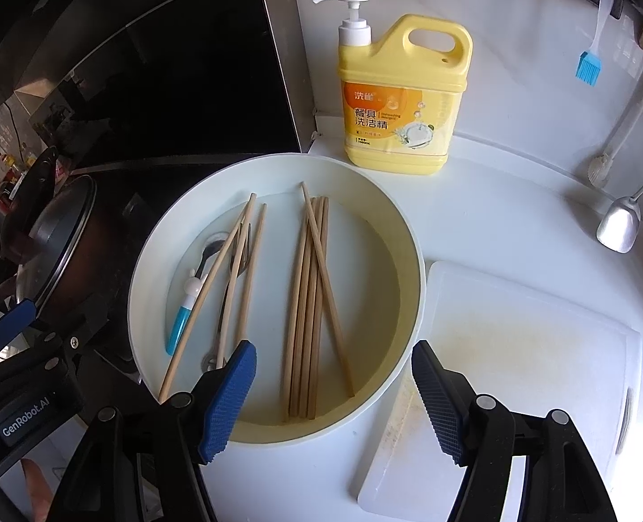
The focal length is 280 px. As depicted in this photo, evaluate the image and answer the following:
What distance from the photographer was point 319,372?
0.233 m

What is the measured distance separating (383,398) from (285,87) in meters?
0.357

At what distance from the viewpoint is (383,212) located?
0.260 metres

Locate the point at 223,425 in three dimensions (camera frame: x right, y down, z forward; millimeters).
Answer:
(-33, 53, 74)

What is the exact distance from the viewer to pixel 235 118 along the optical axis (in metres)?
0.341

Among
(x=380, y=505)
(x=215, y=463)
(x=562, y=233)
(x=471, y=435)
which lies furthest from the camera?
(x=562, y=233)

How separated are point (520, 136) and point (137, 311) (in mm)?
532

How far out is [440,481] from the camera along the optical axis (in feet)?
0.576

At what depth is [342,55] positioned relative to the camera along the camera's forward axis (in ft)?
0.730

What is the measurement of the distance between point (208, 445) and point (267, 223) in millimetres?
271

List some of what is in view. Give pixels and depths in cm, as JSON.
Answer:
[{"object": "white basin", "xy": [416, 263], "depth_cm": 21.6}]

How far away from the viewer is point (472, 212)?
0.313m

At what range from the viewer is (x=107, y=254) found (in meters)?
0.237

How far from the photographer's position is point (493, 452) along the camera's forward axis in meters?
0.045

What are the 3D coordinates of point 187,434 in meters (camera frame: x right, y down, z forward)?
(-0.040, 0.049, 0.061)

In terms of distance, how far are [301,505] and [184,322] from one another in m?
0.222

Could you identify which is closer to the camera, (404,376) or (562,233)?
(404,376)

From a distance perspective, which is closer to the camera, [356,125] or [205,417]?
[205,417]
